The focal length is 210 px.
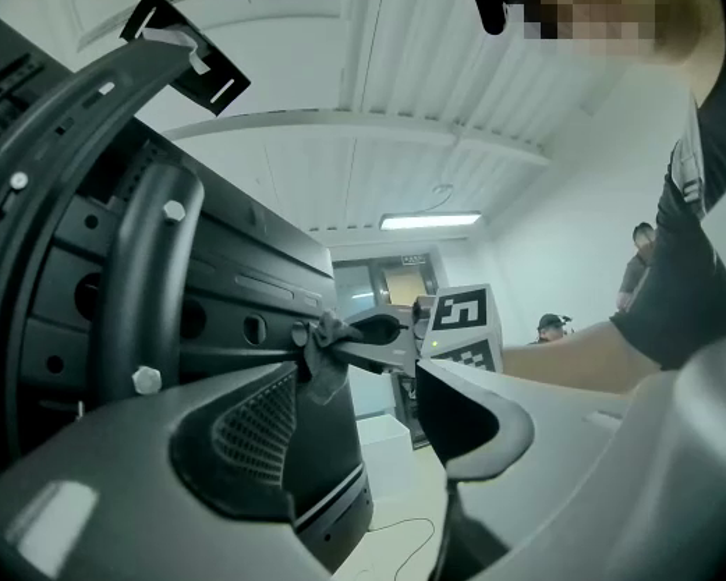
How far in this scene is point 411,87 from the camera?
3.497 ft

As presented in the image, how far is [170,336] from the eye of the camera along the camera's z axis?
8.9 cm

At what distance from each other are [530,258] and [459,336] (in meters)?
2.987

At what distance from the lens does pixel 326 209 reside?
7.582 ft

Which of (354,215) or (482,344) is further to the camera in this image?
(354,215)

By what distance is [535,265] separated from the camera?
2.224 meters

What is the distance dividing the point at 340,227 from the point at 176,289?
277.3cm

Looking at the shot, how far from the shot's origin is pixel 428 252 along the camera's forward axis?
320.9 centimetres

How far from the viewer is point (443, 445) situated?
0.091 meters

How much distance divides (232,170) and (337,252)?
1.744 m

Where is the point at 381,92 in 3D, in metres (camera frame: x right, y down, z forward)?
(0.139, -1.373, 1.094)

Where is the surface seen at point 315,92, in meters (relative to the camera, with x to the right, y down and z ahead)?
(-0.252, -1.051, 0.822)

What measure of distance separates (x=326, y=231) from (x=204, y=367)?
9.206 ft

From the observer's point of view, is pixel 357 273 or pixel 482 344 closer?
pixel 482 344

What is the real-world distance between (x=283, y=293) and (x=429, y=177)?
7.495 ft

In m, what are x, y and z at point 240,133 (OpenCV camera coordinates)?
(-0.818, -1.024, 1.037)

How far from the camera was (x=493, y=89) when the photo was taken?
1.053 m

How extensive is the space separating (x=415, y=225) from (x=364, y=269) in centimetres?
122.1

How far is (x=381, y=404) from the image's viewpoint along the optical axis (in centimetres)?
258.4

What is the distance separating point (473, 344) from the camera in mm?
170

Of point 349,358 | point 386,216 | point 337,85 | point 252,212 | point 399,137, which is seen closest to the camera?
point 349,358

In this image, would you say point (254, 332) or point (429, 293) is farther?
point (429, 293)

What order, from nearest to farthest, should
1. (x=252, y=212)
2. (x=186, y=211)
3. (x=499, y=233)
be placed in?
(x=186, y=211) → (x=252, y=212) → (x=499, y=233)
